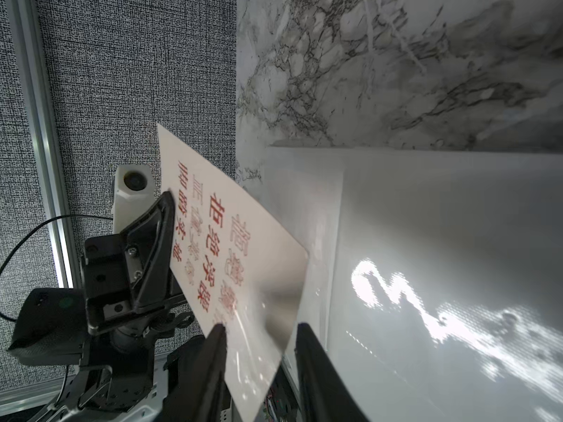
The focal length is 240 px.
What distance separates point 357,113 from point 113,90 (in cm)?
53.7

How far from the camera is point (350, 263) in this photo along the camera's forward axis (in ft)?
0.606

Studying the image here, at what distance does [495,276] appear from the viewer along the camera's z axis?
0.104 m

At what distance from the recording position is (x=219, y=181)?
0.110 meters

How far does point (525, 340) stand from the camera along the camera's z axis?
0.321 ft

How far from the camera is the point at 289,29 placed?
29.2 centimetres

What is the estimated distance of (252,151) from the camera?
44.4cm

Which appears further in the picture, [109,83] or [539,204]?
[109,83]

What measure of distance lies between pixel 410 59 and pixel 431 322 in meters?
0.142

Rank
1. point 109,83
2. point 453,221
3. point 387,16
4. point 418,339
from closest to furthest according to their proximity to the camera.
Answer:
point 453,221 → point 418,339 → point 387,16 → point 109,83

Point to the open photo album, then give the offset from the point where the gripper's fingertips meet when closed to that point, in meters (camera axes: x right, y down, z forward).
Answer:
(444, 255), offset (0.085, -0.029, 0.024)

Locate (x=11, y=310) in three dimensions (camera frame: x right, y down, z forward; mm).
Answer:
(-618, 213, 491)

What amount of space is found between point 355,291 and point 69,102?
0.624m

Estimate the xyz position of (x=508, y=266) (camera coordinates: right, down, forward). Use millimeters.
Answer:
(87, 20, 100)

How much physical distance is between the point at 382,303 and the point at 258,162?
0.307 meters

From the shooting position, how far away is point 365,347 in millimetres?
176

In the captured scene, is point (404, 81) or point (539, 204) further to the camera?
point (404, 81)

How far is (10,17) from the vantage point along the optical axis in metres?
0.372
